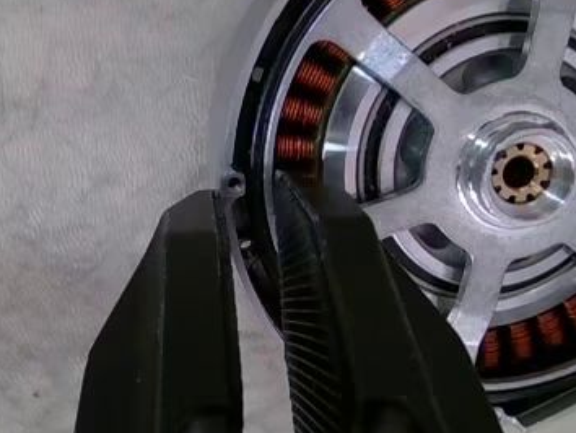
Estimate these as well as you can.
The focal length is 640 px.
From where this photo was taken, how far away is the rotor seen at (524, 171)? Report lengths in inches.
About 4.5 inches
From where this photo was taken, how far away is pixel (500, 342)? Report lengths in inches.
About 5.1 inches
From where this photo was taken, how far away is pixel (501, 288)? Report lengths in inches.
About 4.9 inches
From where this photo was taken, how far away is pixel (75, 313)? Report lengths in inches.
About 5.3 inches
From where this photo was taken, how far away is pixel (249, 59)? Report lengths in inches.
About 4.3 inches
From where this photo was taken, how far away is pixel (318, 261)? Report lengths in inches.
About 3.0 inches
